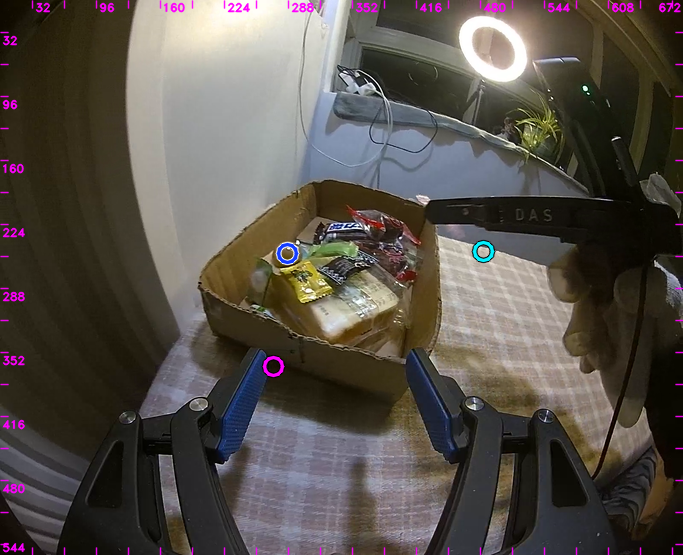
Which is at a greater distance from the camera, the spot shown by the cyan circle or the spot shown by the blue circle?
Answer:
spot shown by the cyan circle
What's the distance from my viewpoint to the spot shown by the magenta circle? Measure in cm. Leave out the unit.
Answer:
19.1
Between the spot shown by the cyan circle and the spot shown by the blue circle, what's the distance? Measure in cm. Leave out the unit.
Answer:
33.8
